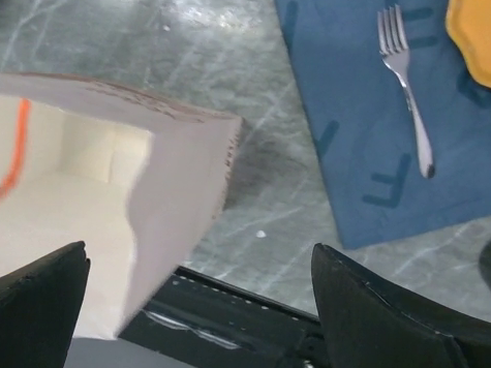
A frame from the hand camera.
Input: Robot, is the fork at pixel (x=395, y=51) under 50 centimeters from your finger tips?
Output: yes
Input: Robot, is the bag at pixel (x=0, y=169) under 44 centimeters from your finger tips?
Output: yes
